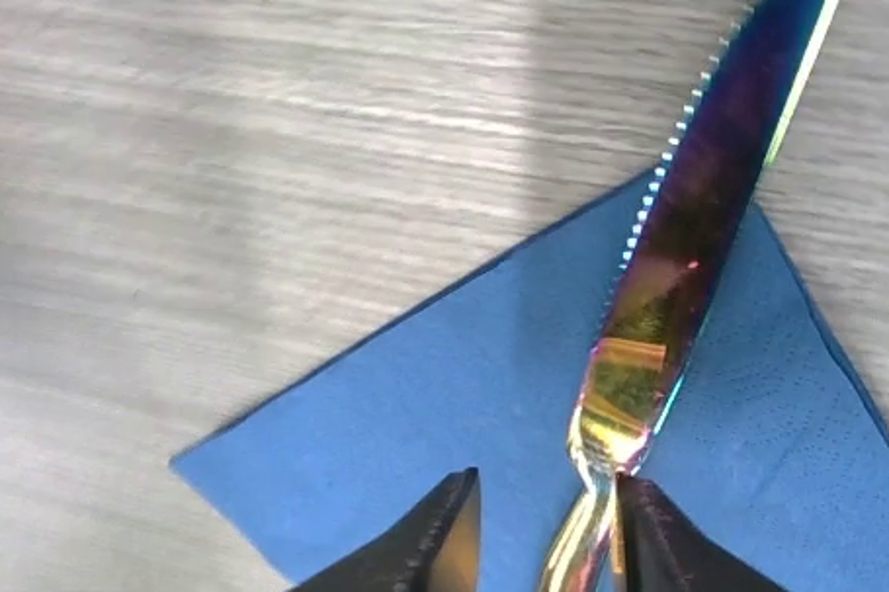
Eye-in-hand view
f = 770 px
(1) Please report the left/right offset of the knife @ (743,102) from the gripper. (Unit: m) Format: JSON Use signs: + is left.
Solution: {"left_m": -0.032}
(2) Please report the left/right offset of the napkin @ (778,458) from the gripper. (Unit: m) Format: JSON Use signs: + is left.
Solution: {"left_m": -0.051}
(3) How much reach is still needed along the approach axis to get level with the napkin? (Unit: m) Format: JSON
Solution: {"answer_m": 0.017}
(4) how far till the fingertips are even with the knife
(Unit: m) Format: JSON
Solution: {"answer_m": 0.034}
